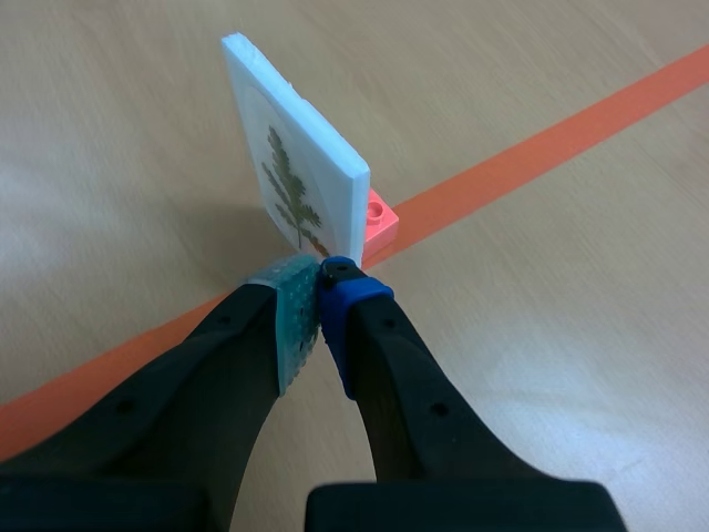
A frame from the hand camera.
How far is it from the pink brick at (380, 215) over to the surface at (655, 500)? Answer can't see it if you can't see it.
My estimate is 15.0 centimetres.
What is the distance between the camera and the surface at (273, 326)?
I'd say 10.2 centimetres.
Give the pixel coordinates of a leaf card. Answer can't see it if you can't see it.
(290, 165)
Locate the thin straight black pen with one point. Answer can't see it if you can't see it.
can't see it
